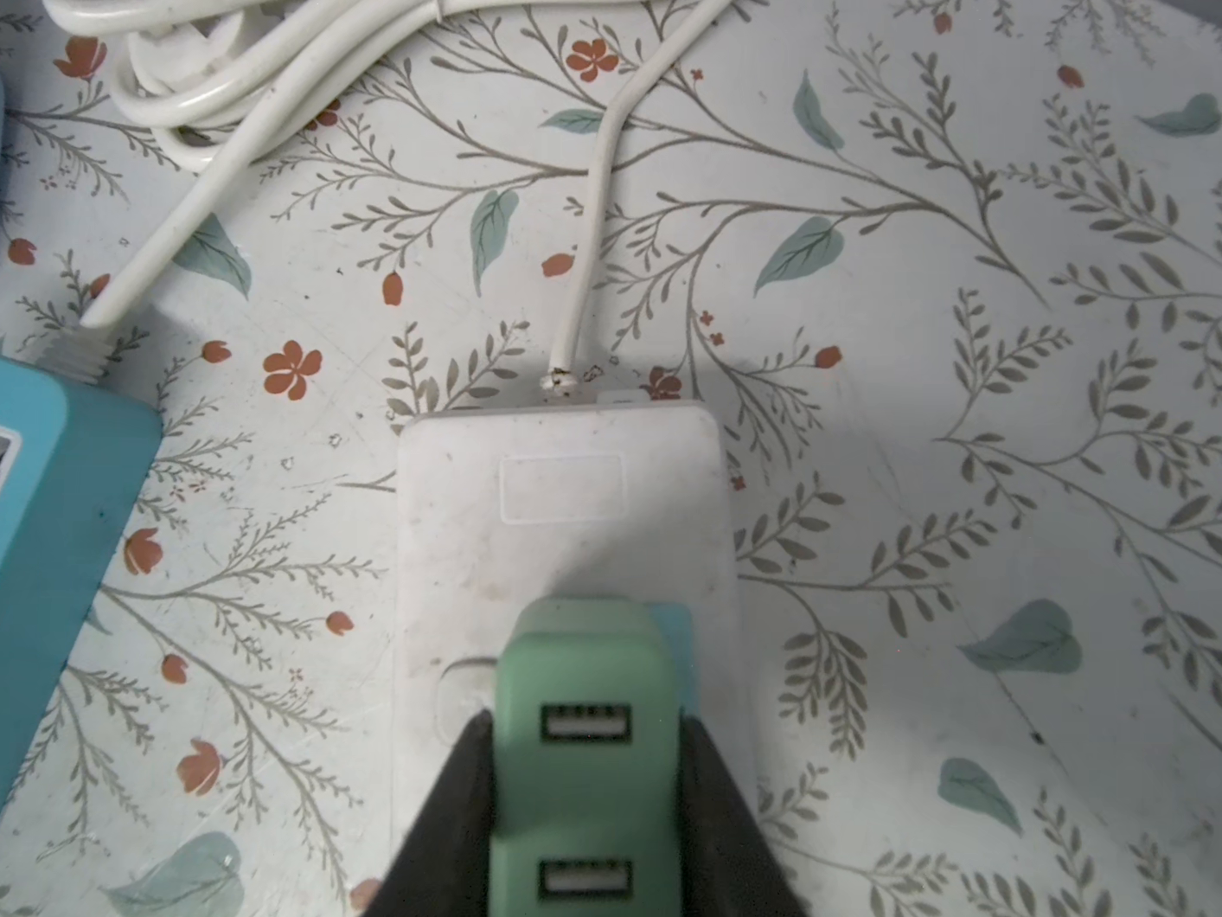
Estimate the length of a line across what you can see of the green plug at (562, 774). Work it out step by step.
True size ≈ 2.5 cm
Opposite edges: (493, 774), (678, 774)
Size in the image = 678 - 493 = 185 px
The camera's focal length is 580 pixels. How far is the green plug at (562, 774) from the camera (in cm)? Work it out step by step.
Depth = focal length * true size / size in the image = 580 * 2.5 / 185 = 7.8 cm
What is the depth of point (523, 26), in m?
0.193
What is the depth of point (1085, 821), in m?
0.148
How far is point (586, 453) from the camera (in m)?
0.133
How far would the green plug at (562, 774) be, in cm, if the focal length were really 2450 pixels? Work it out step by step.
Depth = focal length * true size / size in the image = 2450 * 2.5 / 185 = 33.1 cm
